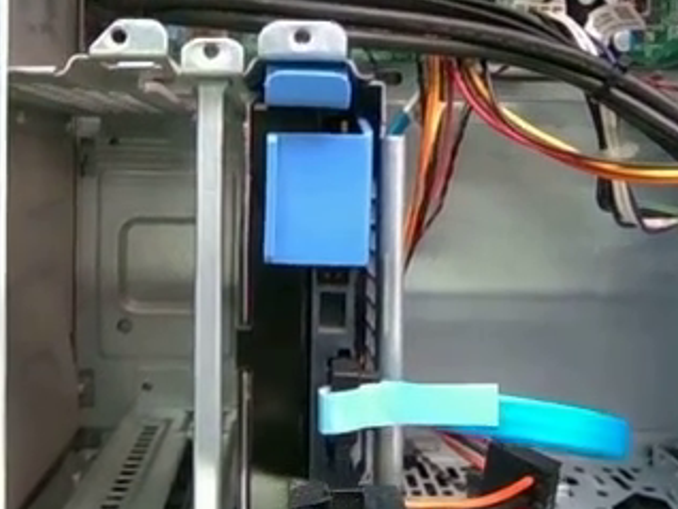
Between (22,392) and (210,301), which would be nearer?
(210,301)

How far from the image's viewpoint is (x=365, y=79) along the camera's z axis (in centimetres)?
17.2

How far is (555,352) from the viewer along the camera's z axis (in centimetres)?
33.7

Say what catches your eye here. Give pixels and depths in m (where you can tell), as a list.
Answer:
- disk [316,199]: 0.167 m
- metal drive cage [146,282]: 0.320 m
- light blue flat cable [470,414]

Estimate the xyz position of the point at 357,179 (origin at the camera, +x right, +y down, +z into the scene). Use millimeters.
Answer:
(3, -15, 168)

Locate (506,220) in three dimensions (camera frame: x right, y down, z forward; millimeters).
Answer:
(65, -14, 331)

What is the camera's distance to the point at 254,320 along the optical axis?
0.173 meters

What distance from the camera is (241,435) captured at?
176mm

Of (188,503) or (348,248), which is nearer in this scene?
(348,248)

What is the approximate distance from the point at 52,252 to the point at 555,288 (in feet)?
0.620

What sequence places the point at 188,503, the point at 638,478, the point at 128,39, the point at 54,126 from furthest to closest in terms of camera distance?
1. the point at 638,478
2. the point at 54,126
3. the point at 188,503
4. the point at 128,39

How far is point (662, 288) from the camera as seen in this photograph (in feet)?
1.108

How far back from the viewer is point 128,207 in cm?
31.6

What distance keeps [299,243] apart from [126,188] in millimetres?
167

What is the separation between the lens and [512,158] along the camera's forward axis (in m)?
0.330

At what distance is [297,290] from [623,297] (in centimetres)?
20.4

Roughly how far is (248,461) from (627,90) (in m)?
0.155

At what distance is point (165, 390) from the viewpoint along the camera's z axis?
1.060 feet
